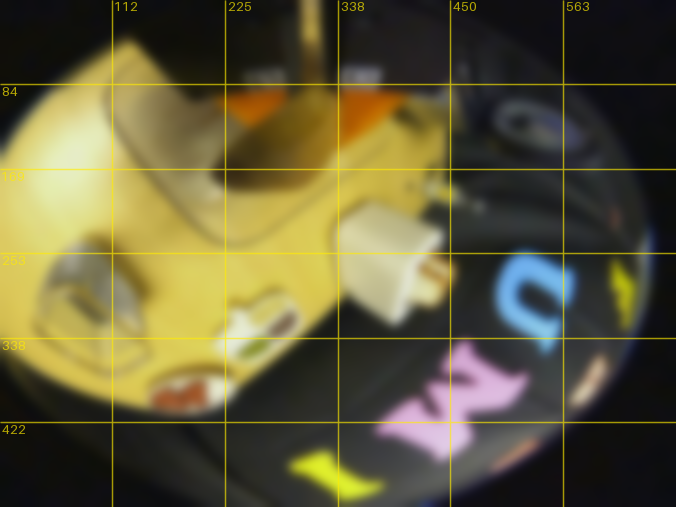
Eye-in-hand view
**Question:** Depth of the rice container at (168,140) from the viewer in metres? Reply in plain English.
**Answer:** The distance between the lens and the rice container at (168,140) is 0.128 m.

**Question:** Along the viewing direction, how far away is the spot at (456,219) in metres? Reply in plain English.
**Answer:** Seen from the camera, the spot at (456,219) lies at a depth of 0.714 m.

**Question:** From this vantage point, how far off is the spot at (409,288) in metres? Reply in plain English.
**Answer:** From the lens, the spot at (409,288) is about 0.329 m away.

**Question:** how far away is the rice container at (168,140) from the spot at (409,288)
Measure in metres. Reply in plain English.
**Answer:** Going straight from the spot at (409,288) to the rice container at (168,140) covers 0.362 m.

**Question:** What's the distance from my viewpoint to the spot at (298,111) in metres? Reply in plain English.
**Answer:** From the viewpoint of this photo, the spot at (298,111) is 0.076 m away.

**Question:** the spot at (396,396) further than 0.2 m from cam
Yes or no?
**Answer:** Yes

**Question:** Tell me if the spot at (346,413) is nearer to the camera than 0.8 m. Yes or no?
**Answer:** Yes

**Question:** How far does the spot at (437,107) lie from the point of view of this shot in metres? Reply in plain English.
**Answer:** In this image, the depth of the spot at (437,107) is roughly 0.242 m.

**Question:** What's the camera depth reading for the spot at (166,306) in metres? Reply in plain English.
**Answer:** The camera sees the spot at (166,306) at a depth of 0.210 m.

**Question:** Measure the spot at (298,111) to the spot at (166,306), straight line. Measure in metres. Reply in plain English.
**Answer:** A straight line from the spot at (298,111) to the spot at (166,306) would be 0.275 m long.

